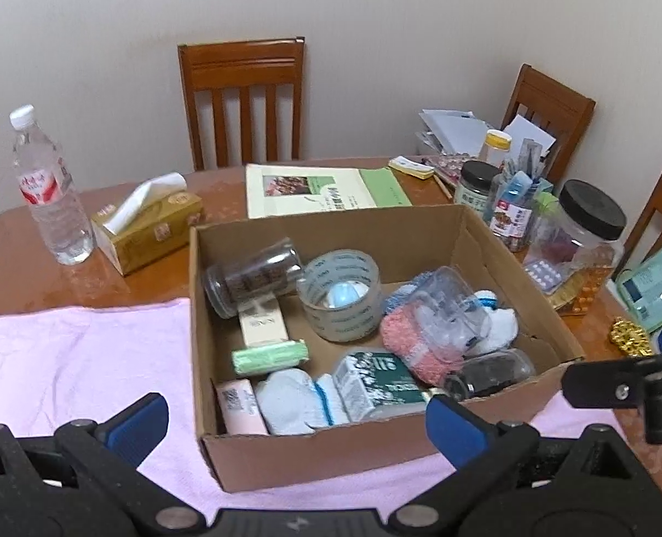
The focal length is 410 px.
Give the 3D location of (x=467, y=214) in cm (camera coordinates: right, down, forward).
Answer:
(14.7, -5.9, 41.8)

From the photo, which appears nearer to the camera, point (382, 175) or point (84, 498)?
point (84, 498)

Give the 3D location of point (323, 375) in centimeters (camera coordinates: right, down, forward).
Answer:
(-0.6, 9.0, 33.7)

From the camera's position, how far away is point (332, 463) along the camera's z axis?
26.3 centimetres

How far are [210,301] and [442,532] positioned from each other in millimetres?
325

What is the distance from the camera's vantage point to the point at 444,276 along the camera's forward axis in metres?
0.43

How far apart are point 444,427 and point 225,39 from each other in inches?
49.74

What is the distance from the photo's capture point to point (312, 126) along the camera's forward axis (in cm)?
134.1

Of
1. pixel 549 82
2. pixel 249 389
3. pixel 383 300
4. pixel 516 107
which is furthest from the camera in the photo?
pixel 516 107

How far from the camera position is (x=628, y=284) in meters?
0.82

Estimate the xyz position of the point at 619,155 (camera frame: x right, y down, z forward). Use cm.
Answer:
(88.9, -36.4, 98.7)

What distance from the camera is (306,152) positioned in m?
1.40

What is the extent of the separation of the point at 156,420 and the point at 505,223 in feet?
1.71

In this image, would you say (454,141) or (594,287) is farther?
(454,141)

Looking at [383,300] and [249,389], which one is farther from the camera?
[383,300]

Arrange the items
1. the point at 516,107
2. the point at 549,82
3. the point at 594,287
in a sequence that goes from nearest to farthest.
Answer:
the point at 594,287 < the point at 549,82 < the point at 516,107

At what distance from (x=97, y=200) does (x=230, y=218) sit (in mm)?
241

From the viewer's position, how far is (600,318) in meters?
0.46

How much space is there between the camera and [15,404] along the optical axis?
0.30m

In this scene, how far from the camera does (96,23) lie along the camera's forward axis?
90.7cm

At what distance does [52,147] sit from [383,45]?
1139 mm

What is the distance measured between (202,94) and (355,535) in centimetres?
129.7

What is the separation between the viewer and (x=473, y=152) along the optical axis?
1.11 m
